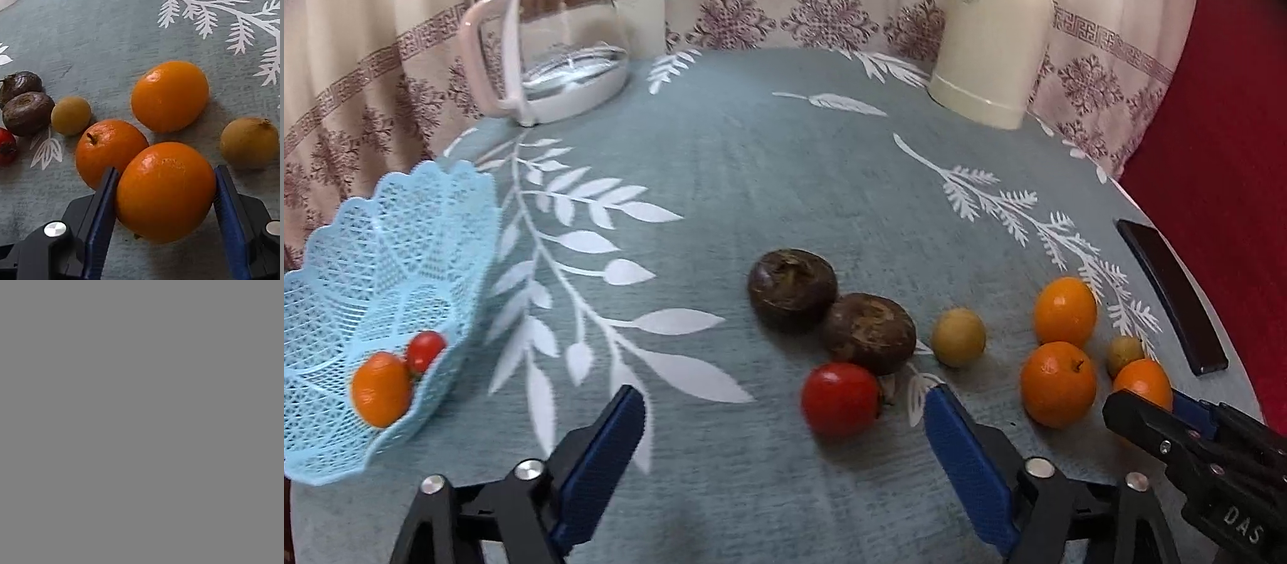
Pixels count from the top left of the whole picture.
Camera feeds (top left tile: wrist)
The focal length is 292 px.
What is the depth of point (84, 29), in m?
0.287
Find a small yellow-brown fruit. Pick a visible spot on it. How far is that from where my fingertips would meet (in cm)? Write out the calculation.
Where the fingertips would meet: pixel (168, 179), depth: about 12.9 cm
Small yellow-brown fruit: pixel (249, 141), depth: about 12.7 cm
Forward = object depth - fingertip depth = 12.7 - 12.9 = -0.2 cm
Right of the fingertips: about 3.7 cm
Down from the fingertips: about -1.7 cm
Total distance = sqrt(forward^2 + right^2 + down^2) = sqrt((-0.2)^2 + 3.7^2 + (-1.7)^2) = 4.1 cm
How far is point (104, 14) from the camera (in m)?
0.294
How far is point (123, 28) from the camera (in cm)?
26.4
